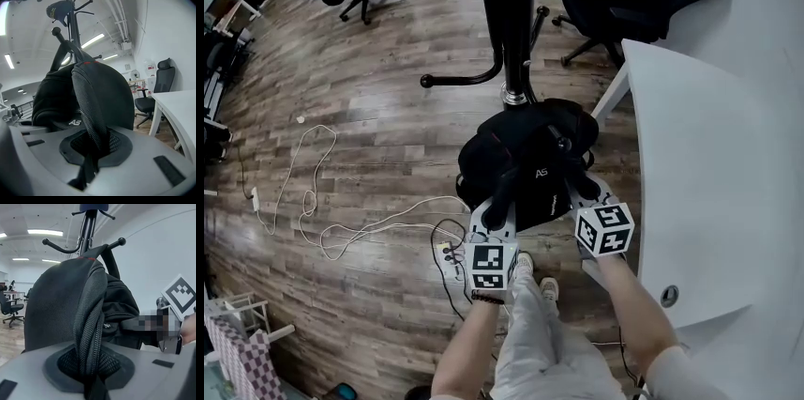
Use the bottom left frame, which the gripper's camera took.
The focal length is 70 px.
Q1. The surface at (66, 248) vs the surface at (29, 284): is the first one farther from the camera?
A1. no

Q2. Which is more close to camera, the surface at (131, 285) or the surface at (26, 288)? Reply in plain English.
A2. The surface at (131, 285), I think.

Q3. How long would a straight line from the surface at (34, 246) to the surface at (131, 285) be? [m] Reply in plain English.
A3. Around 4.97 m.

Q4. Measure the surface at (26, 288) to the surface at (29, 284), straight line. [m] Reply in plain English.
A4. About 0.36 m.

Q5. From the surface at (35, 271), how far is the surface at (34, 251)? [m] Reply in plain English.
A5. It comes to 1.40 m.

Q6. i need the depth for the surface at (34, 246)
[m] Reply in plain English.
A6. About 2.42 m from the camera.

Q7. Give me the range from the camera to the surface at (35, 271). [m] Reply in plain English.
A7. Its depth is about 3.62 m.

